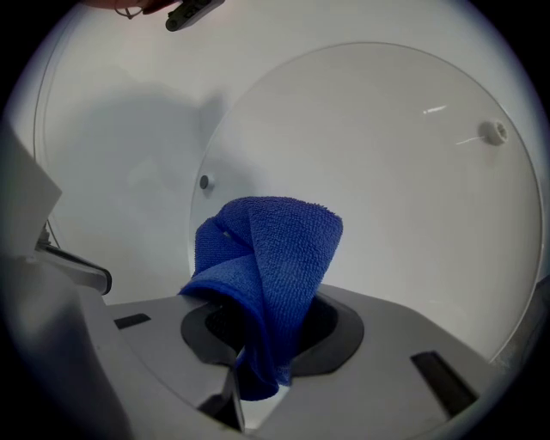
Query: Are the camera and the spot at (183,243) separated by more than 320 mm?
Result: Yes.
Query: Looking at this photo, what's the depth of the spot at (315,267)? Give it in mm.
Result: Approximately 72 mm.
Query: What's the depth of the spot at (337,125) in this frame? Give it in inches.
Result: Approximately 11.4 in.
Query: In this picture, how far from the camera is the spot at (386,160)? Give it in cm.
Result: Approximately 24.6 cm.
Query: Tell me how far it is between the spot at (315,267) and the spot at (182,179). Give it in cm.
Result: Approximately 67.9 cm.
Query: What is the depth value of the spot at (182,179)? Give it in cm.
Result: Approximately 52.5 cm.
